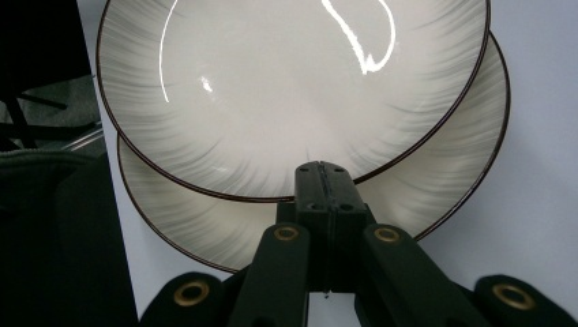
Q: Please tell me the depth of pixel <431, 113> as seen from the camera.
A: Depth: 12.9 centimeters.
Q: From this vantage point, how far off is pixel <488, 198>?
A: It's about 13.9 centimeters away.
Q: Report the depth value at pixel <108, 252>.
A: Pixel <108, 252> sits about 20.3 centimeters away.
